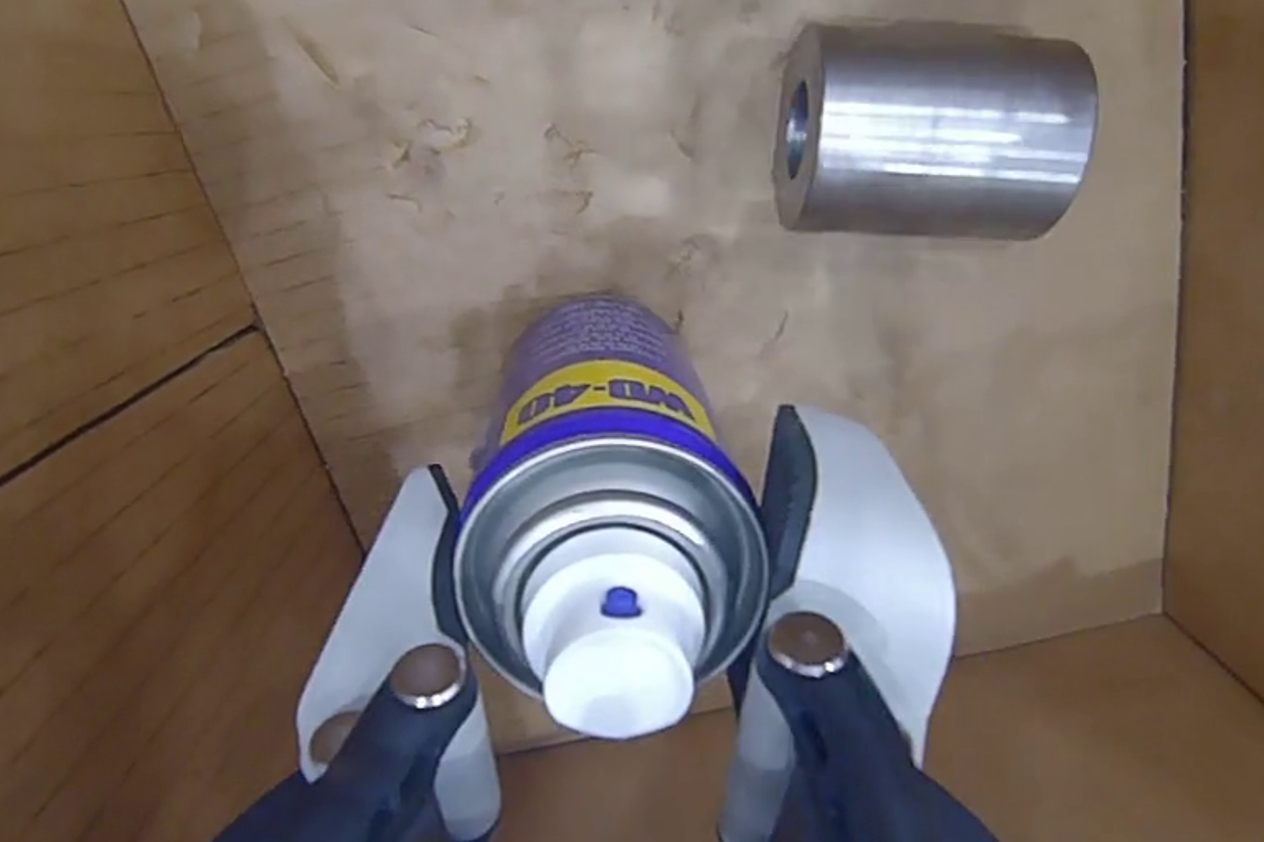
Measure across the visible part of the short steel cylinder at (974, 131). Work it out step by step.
Physical size ≈ 6.2 cm
Edges: (779, 122), (1094, 138)
Size in the image = sqrt((1094 - 779)^2 + (138 - 122)^2) = 315 px
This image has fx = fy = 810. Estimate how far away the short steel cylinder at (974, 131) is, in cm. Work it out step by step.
Depth = focal length * physical size / size in the image = 810 * 6.2 / 315 = 15.9 cm
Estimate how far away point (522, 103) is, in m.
0.183
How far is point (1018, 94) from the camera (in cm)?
15.0
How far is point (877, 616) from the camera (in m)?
0.095
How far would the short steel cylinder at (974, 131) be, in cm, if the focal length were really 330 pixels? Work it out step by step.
Depth = focal length * physical size / size in the image = 330 * 6.2 / 315 = 6.5 cm
